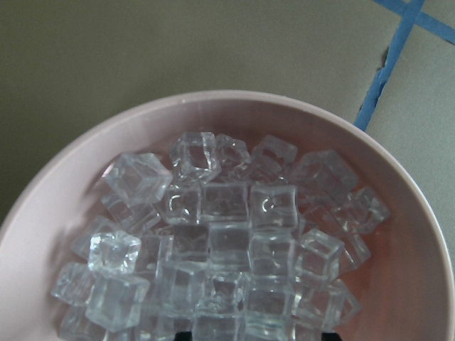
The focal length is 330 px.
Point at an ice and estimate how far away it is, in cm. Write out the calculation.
Pixel: (76, 280)
Opposite edges: (66, 302), (83, 264)
Size in pixels = √((83 - 66)² + (302 - 264)²) = 42 px
True size ≈ 2.1 cm
Distance from the camera = focal length × true size / size in pixels = 330 × 2.1 / 42 = 16.5 cm
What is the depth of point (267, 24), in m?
0.229
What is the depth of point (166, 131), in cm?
16.3
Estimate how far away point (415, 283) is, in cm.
16.2
